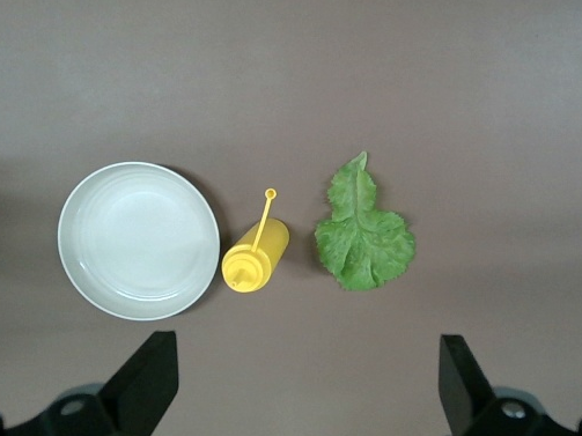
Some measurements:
Which of the yellow squeeze bottle near (250, 261) or the leaf would a right-to-left scan of the image pass over first?
Answer: The leaf.
If the yellow squeeze bottle near (250, 261) is tapped gently on its left side as the camera sees it, so it shifts a bit, are the leaf and the yellow squeeze bottle near (250, 261) closer together or further apart afterwards?
Answer: Closer together.
